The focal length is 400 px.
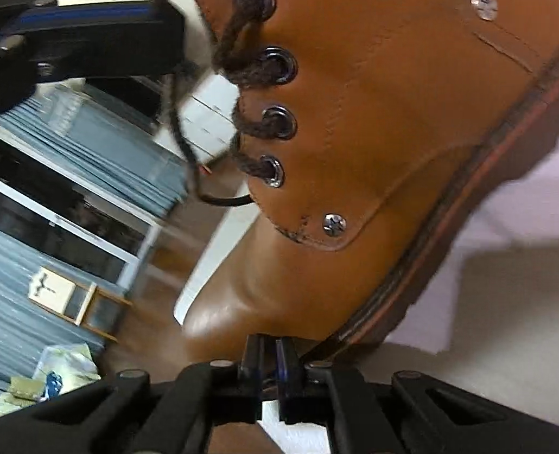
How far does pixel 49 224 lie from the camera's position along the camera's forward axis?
3.396 metres

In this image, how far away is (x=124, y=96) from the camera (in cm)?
320.7

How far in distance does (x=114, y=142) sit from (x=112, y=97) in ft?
1.414

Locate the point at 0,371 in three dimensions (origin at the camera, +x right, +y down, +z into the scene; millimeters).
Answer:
(-2758, 1378, 3086)

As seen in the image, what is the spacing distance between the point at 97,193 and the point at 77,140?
556 millimetres

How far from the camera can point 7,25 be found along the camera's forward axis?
0.081 meters

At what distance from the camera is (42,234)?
3365 millimetres

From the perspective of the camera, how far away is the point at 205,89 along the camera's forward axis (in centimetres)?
240.2

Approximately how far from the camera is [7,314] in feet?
10.346

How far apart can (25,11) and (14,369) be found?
13.882 ft

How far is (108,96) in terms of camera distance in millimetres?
3308

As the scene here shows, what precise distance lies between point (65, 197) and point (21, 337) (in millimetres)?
1434

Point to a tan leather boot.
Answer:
(378, 113)

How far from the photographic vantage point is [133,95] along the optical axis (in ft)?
10.318

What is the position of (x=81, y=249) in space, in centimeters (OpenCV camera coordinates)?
(-189.3, 19.1, 352.5)
